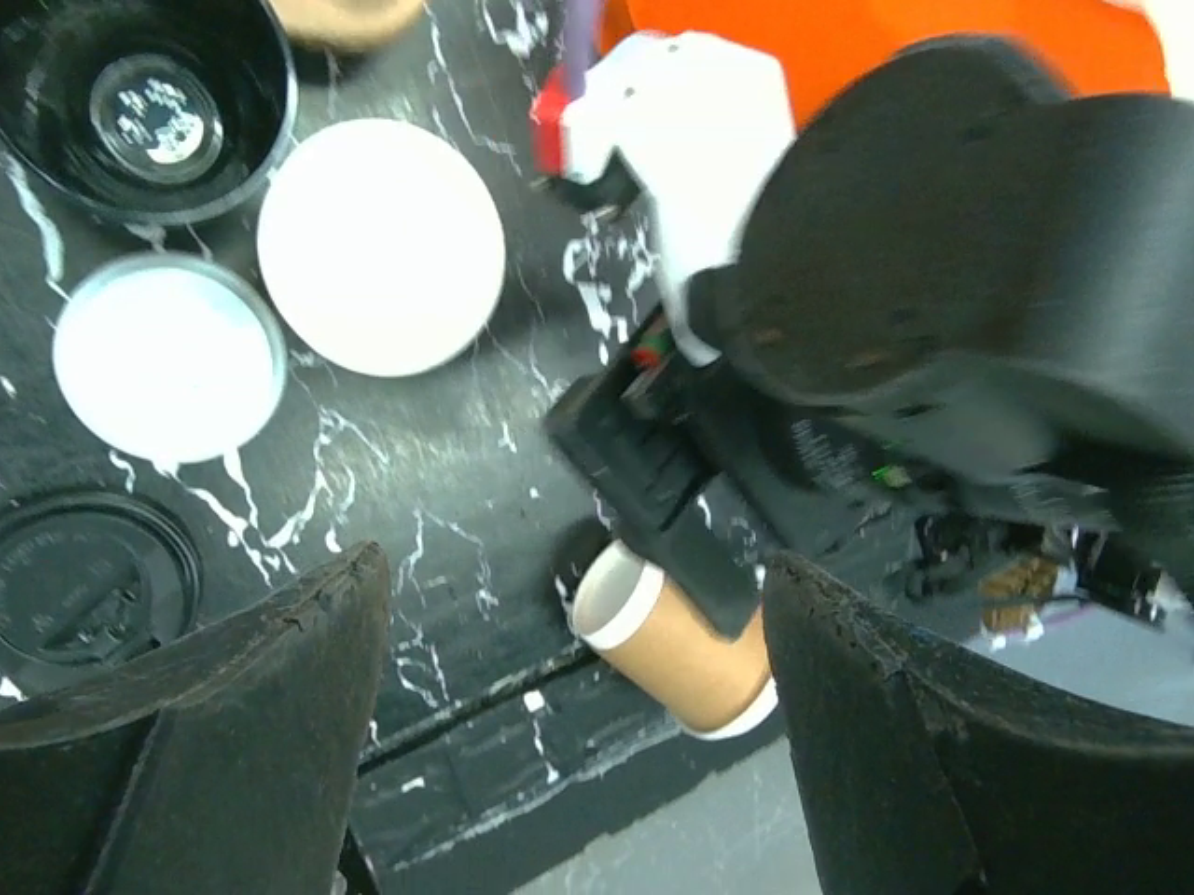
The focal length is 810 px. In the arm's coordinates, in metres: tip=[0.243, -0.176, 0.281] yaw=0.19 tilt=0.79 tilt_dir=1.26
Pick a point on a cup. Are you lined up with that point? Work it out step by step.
Cup: at (637, 619)
Where the gripper would land, going straight down: (340, 388)
Gap right in the image ≈ 0.127 m
Gap up in the image ≈ -0.115 m
Image right, in the arm's axes = (cos(yaw), sin(yaw)) = (cos(0.19), sin(0.19)) = (0.982, 0.189)
Image up, in the arm's axes = (-sin(yaw), cos(yaw)) = (-0.189, 0.982)
Move = gap right * image right + gap up * image up = 0.127 * (0.982, 0.189) + (-0.115) * (-0.189, 0.982) = (0.146, -0.089) m
New position = tip + move = (0.243, -0.176) + (0.146, -0.089) = (0.389, -0.265) m
Length of the move = sqrt(0.146^2 + (-0.089)^2) = 0.171 m
Lined up (within 0.02 m)? 0.171 >= 0.02, so no
